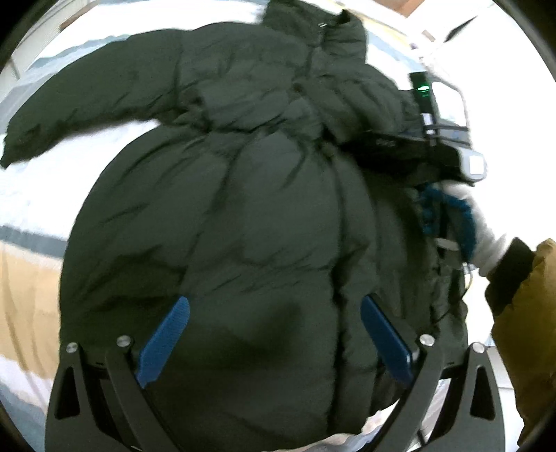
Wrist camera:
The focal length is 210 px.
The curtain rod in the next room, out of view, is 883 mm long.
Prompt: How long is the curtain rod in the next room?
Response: The curtain rod is 883 mm long.

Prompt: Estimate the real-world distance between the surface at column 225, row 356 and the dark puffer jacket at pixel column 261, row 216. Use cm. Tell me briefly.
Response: Somewhere around 10cm.

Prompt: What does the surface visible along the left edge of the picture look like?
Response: It is a pale surface with stripes in white, tan and grey-blue, like a cloth or bedspread.

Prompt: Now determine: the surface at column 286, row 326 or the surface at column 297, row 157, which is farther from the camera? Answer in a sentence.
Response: I'd go with the surface at column 297, row 157.

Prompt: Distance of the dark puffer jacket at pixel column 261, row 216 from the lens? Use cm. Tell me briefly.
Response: 14cm, roughly.

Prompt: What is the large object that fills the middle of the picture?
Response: It is a dark puffy jacket.

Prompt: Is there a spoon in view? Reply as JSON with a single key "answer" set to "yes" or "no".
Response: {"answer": "no"}

